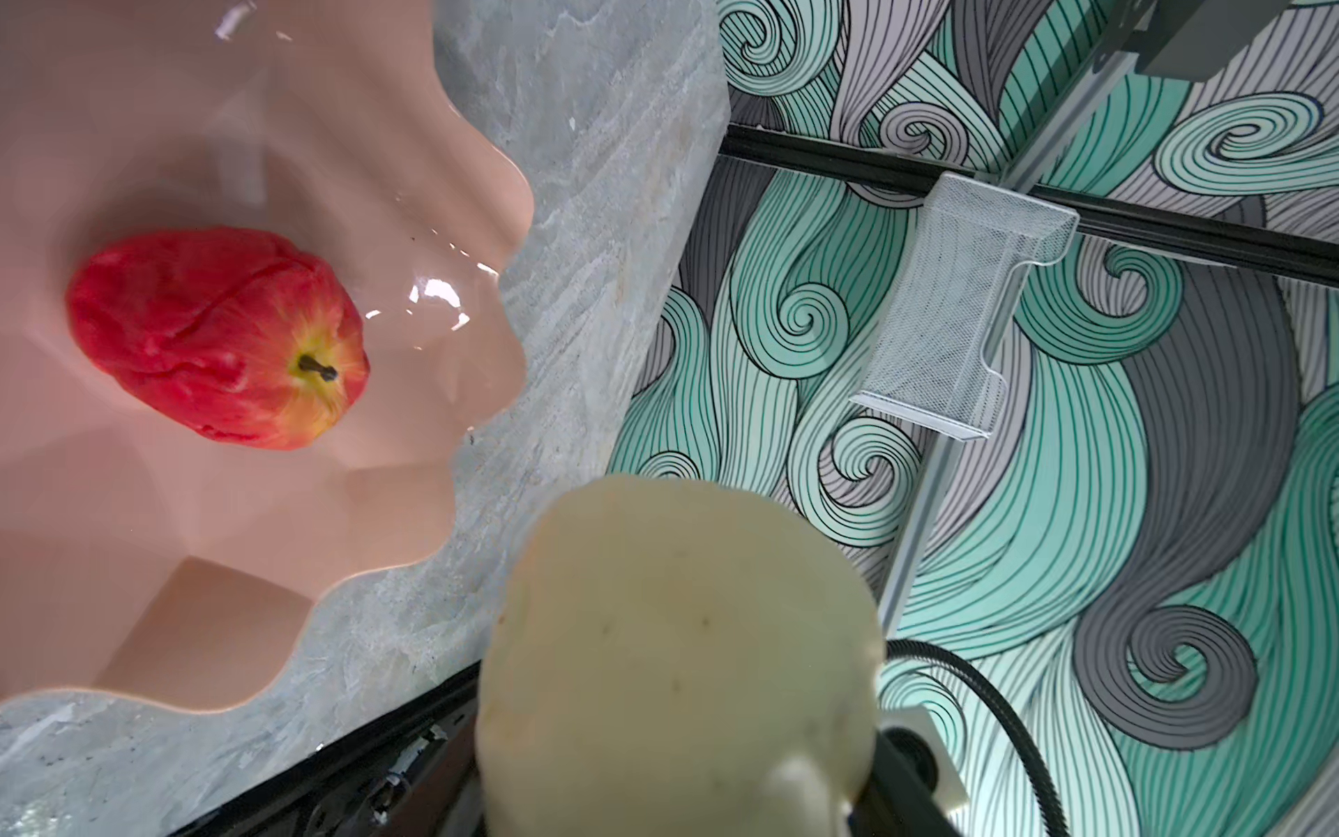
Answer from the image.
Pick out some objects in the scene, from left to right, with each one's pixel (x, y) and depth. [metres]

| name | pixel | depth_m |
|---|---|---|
| pink scalloped bowl | [144, 556] | 0.168 |
| red apple | [250, 337] | 0.140 |
| white mesh basket | [975, 243] | 0.567 |

